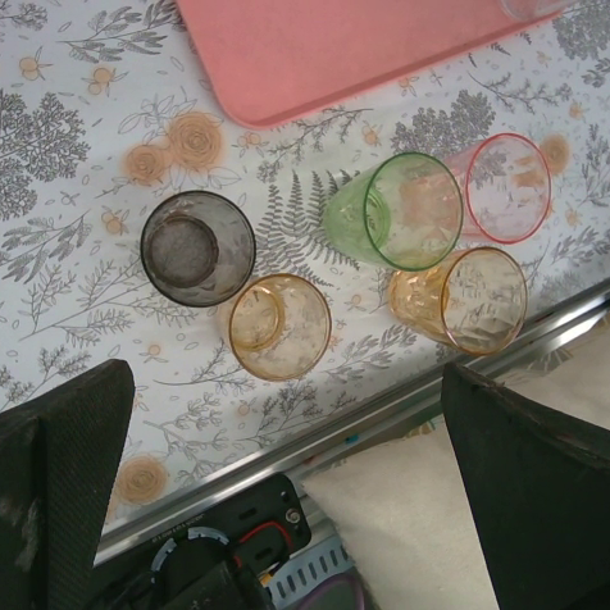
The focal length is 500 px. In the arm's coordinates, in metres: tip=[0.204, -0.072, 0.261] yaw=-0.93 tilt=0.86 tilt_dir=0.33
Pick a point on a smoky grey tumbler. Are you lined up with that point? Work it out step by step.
Smoky grey tumbler: at (197, 247)
Going straight down, the gripper lands at: (177, 313)
Gap right in the image ~ 0.016 m
Gap up in the image ~ 0.050 m
Image right, in the arm's axes = (cos(yaw), sin(yaw)) = (cos(-0.93), sin(-0.93)) = (0.598, -0.802)
Image up, in the arm's axes = (-sin(yaw), cos(yaw)) = (0.802, 0.598)
Move = gap right * image right + gap up * image up = 0.016 * (0.598, -0.802) + 0.050 * (0.802, 0.598) = (0.050, 0.017) m
Goal = tip + move = (0.204, -0.072) + (0.050, 0.017) = (0.254, -0.055) m
Distance to move = sqrt(0.050**2 + 0.017**2) = 0.053 m
Lined up (within 0.02 m)? 0.053 >= 0.02, so no
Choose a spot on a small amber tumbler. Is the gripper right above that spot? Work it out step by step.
Small amber tumbler: at (280, 326)
Going straight down, the gripper lands at: (177, 313)
Gap right in the image ~ 0.079 m
Gap up in the image ~ -0.011 m
Image right, in the arm's axes = (cos(yaw), sin(yaw)) = (cos(-0.93), sin(-0.93)) = (0.598, -0.802)
Image up, in the arm's axes = (-sin(yaw), cos(yaw)) = (0.802, 0.598)
Move = gap right * image right + gap up * image up = 0.079 * (0.598, -0.802) + (-0.011) * (0.802, 0.598) = (0.038, -0.070) m
Goal = tip + move = (0.204, -0.072) + (0.038, -0.070) = (0.242, -0.142) m
Distance to move = sqrt(0.038**2 + (-0.070)**2) = 0.080 m
Lined up (within 0.02 m)? 0.080 >= 0.02, so no
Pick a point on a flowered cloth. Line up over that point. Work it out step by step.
Flowered cloth: at (4, 154)
Going straight down, the gripper lands at: (177, 313)
Gap right in the image ~ -0.118 m
Gap up in the image ~ 0.111 m
Image right, in the arm's axes = (cos(yaw), sin(yaw)) = (cos(-0.93), sin(-0.93)) = (0.598, -0.802)
Image up, in the arm's axes = (-sin(yaw), cos(yaw)) = (0.802, 0.598)
Move = gap right * image right + gap up * image up = -0.118 * (0.598, -0.802) + 0.111 * (0.802, 0.598) = (0.018, 0.161) m
Goal = tip + move = (0.204, -0.072) + (0.018, 0.161) = (0.222, 0.089) m
Distance to move = sqrt(0.018**2 + 0.161**2) = 0.162 m
Lined up before moving (within 0.02 m)? 0.162 >= 0.02, so no
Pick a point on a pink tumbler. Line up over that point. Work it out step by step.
Pink tumbler: at (505, 187)
Going straight down, the gripper lands at: (177, 313)
Gap right in the image ~ 0.311 m
Gap up in the image ~ 0.115 m
Image right, in the arm's axes = (cos(yaw), sin(yaw)) = (cos(-0.93), sin(-0.93)) = (0.598, -0.802)
Image up, in the arm's axes = (-sin(yaw), cos(yaw)) = (0.802, 0.598)
Move = gap right * image right + gap up * image up = 0.311 * (0.598, -0.802) + 0.115 * (0.802, 0.598) = (0.278, -0.181) m
Goal = tip + move = (0.204, -0.072) + (0.278, -0.181) = (0.482, -0.253) m
Distance to move = sqrt(0.278**2 + (-0.181)**2) = 0.332 m
Lined up before moving (within 0.02 m)? 0.332 >= 0.02, so no
